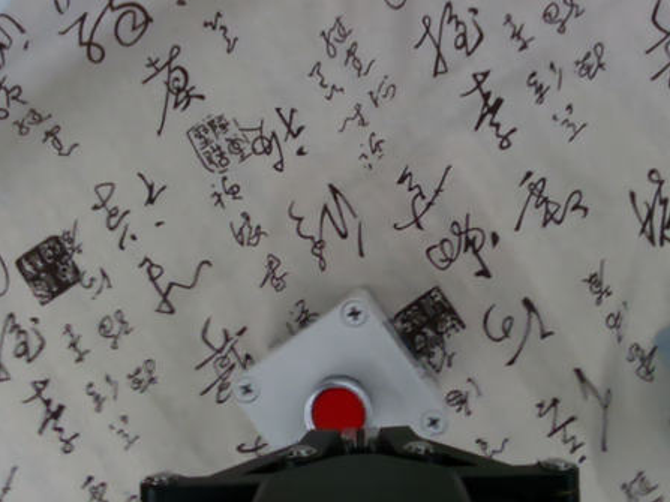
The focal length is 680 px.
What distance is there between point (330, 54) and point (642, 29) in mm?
170

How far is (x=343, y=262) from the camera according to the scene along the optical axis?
38.1cm

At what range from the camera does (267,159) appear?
38.4 cm

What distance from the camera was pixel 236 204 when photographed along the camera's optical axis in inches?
15.15

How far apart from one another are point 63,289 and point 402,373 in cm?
21.3

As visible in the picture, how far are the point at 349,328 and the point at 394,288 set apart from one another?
8.5cm

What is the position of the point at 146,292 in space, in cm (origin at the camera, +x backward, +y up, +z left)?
(-39.0, -2.4, 10.7)

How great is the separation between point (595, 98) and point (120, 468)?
1.116ft

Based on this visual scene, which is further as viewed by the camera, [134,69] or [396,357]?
[134,69]

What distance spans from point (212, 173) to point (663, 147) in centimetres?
24.8

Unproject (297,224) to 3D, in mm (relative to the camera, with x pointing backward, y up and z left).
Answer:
(-380, 15, 21)

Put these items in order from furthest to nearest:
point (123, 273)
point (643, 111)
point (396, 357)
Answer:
point (123, 273), point (643, 111), point (396, 357)

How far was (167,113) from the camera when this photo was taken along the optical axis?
38.8 cm

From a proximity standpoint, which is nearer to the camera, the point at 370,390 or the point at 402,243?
the point at 370,390

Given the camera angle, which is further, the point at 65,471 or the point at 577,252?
the point at 65,471

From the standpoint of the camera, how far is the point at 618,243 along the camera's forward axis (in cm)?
36.7

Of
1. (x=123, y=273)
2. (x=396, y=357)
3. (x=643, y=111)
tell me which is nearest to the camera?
(x=396, y=357)

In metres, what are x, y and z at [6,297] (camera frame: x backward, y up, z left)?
(-0.399, -0.027, 0.188)

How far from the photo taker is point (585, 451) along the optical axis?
1.214 ft

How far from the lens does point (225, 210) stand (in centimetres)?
38.5

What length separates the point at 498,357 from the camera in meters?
0.375

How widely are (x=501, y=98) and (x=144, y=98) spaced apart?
0.652 ft

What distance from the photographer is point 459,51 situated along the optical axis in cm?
37.2
